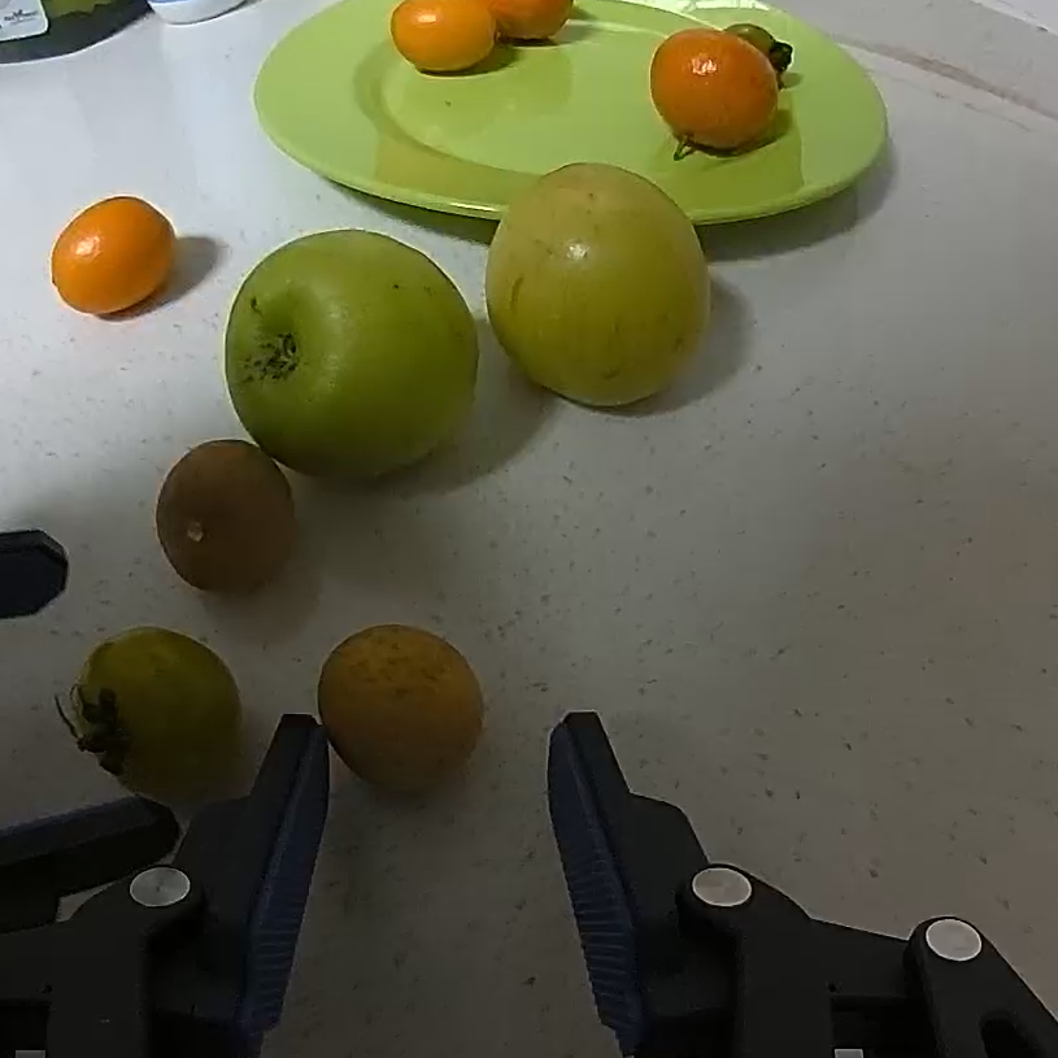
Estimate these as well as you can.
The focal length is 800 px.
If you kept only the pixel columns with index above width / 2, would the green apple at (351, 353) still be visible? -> no
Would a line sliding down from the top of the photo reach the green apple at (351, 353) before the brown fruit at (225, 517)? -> yes
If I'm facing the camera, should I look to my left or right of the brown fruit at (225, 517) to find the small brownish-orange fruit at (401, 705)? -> left
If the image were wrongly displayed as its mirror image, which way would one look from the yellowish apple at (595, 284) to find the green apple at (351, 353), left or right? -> right
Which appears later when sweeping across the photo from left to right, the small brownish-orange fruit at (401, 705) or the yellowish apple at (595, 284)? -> the yellowish apple
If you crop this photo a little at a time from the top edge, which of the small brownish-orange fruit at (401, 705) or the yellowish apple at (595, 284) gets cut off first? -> the yellowish apple
